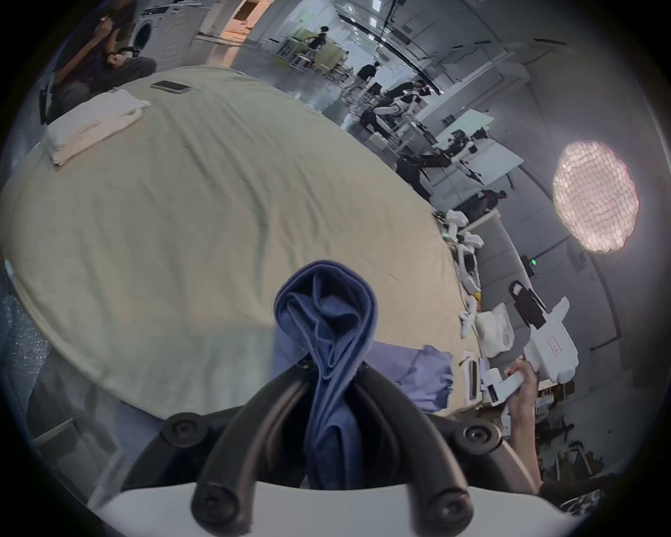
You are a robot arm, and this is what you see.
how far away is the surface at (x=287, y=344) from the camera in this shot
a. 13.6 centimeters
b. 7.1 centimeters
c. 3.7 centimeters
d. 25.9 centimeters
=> d
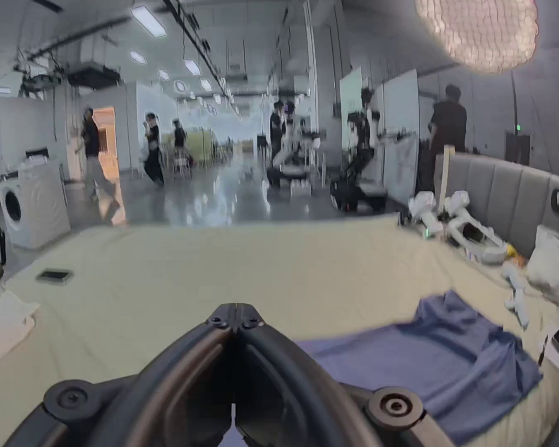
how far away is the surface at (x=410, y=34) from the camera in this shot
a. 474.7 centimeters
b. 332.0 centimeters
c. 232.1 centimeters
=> a
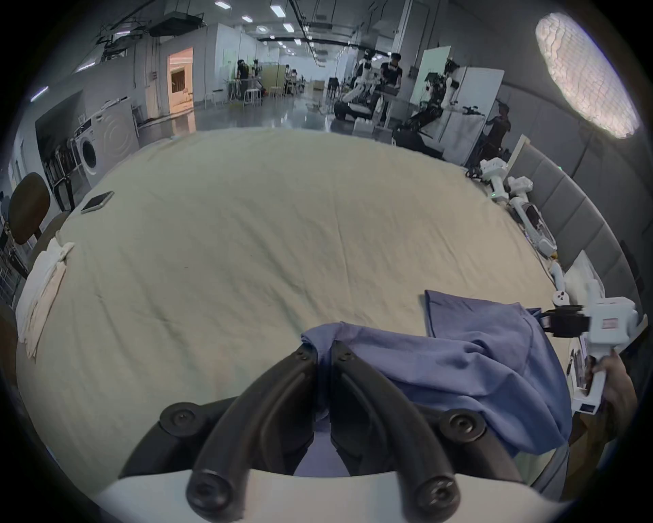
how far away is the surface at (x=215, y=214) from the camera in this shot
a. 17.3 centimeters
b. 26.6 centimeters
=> b
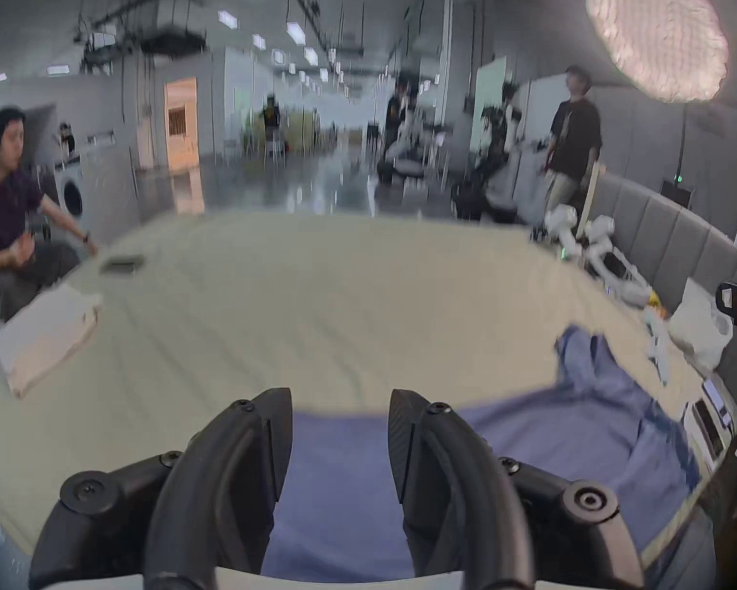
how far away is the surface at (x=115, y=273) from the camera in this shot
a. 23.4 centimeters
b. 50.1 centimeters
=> b
